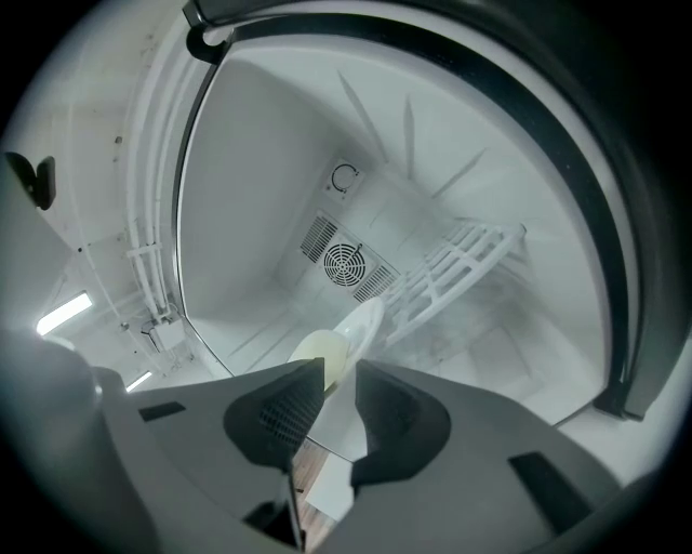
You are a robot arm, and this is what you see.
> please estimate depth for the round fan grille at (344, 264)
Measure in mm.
293 millimeters
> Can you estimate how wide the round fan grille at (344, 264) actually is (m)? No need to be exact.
0.08 meters
